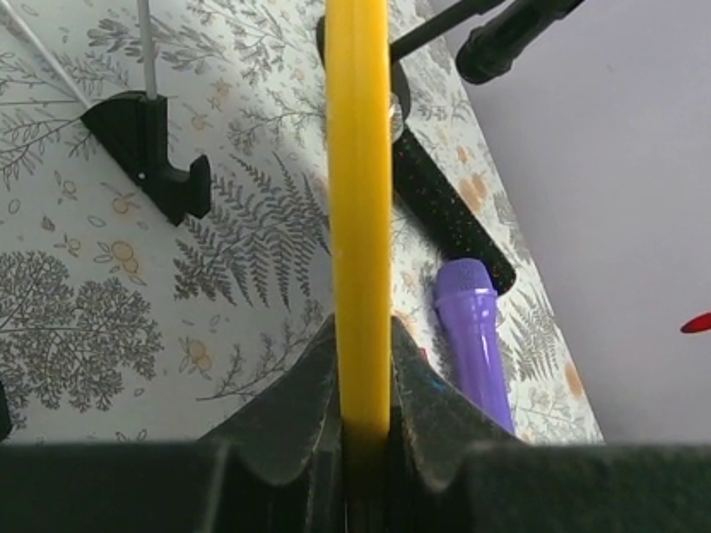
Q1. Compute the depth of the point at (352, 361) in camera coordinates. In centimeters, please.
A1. Around 8.2cm.

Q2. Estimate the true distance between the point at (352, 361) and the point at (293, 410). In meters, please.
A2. Around 0.016m.

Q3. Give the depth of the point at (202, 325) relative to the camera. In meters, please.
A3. Around 0.345m.

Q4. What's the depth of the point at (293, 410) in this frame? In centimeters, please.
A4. Around 9.3cm.

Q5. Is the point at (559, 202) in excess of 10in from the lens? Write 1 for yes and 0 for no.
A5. 1

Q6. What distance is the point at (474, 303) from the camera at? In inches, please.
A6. Around 20.3in.

